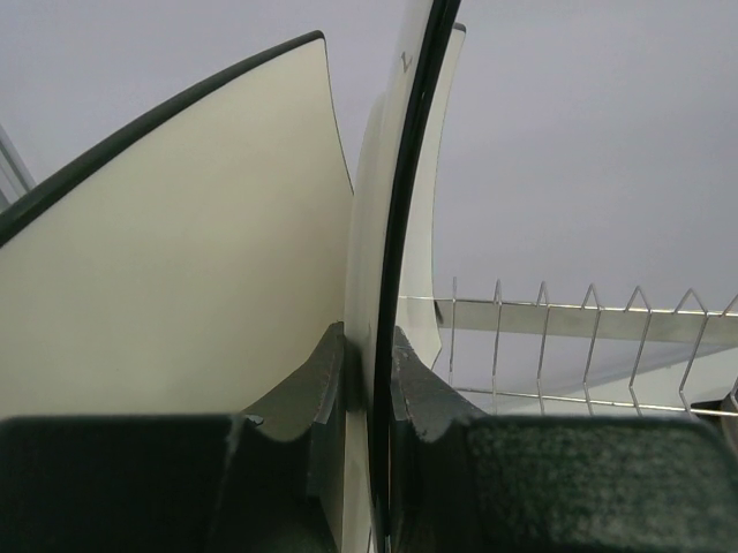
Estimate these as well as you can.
> Work out which of the plate at (172,265) and the spot at (548,198) is closer to the camera.
The plate at (172,265)
> Work out which of the spot at (366,334) and the spot at (31,315) is closer to the camera.
The spot at (31,315)
> Work out which of the spot at (174,292) and the spot at (421,92) is closer to the camera.
The spot at (421,92)
> Work out which of the spot at (439,266) and the spot at (195,37) is closer to the camera.
The spot at (195,37)
> Compute the norm of the vector from the plate at (172,265) to the spot at (439,266).
40.3 centimeters
> How long would a straight line from the spot at (31,315) to the spot at (366,334) be?
7.2 centimeters
